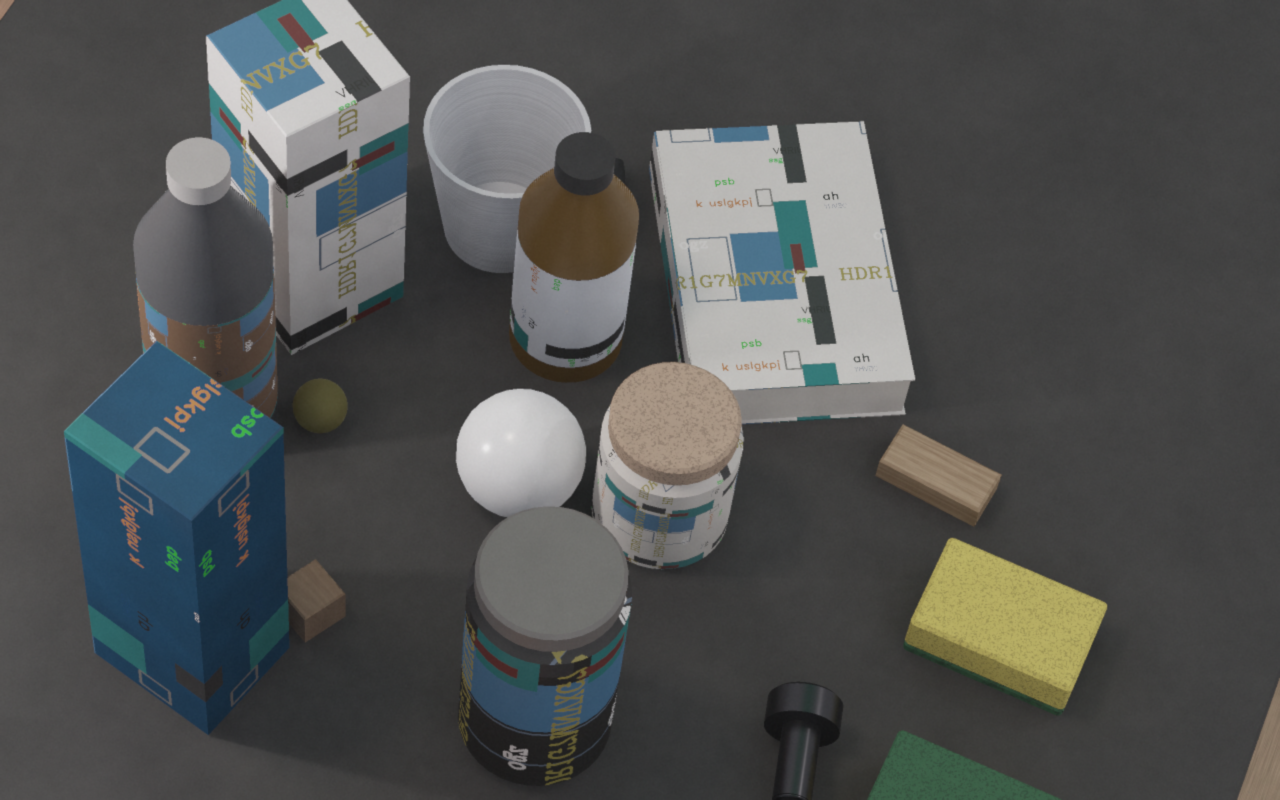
Input: Measure the straight-line distance from the book at <782, 269> to the box at <182, 534>. Tell me briefly.
Output: Approximately 1.4 feet.
Input: When you look at this picture and think about how far things are from the camera, which would you say is nearer, the point at <563, 29> or the jar at <543, 645>? Tell me briefly.
Output: the jar at <543, 645>
Input: Does the point at <327, 348> or the box at <182, 534> sit farther from the camera? Answer in a sentence.
Output: The point at <327, 348> is the farther one.
Input: Work out how far the sponge at <1004, 626> is from the camera's viewpoint. Tell me briefly.
Output: About 5.1 feet from the camera.
